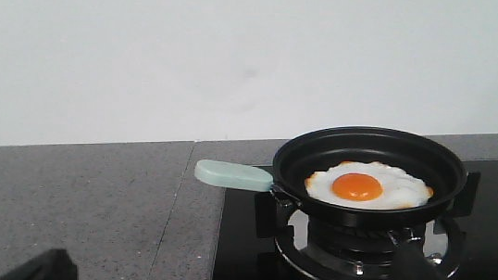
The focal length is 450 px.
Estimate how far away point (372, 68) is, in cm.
64.4
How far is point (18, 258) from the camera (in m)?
0.46
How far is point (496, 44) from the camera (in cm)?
62.6
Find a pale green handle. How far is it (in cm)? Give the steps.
Position in the image: (219, 173)
Opposite edges: (194, 170), (272, 181)
Size in the image = sqrt((272 - 194)^2 + (181 - 170)^2) = 79 px
Actual size: about 6.3 cm
Depth = focal length * actual size / size in the image = 450 * 6.3 / 79 = 35.9 cm
